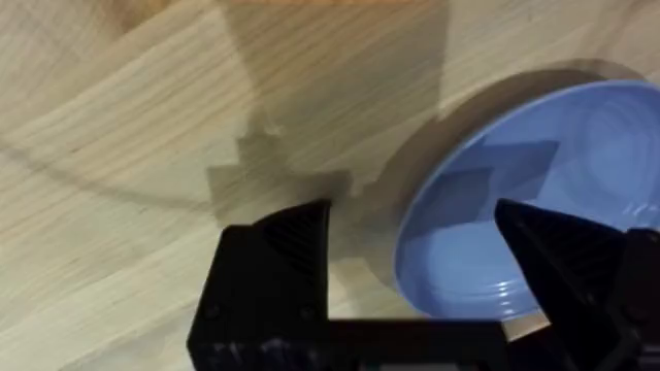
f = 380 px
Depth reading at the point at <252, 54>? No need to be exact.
Around 153 mm
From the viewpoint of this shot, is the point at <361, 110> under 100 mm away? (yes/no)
No
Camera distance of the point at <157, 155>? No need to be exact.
Around 168 mm
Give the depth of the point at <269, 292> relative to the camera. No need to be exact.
Around 118 mm
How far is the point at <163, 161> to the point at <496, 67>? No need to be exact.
Around 161 mm
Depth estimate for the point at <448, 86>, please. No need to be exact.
Around 178 mm
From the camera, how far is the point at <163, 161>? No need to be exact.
Around 170 mm
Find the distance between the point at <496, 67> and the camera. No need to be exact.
Around 177 mm
